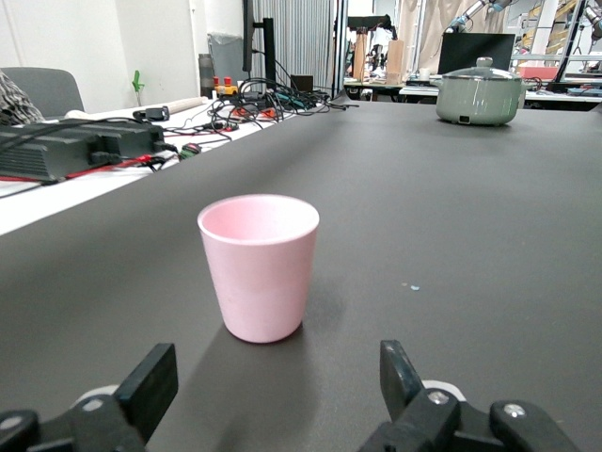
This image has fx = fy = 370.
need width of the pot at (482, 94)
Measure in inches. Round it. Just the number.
10

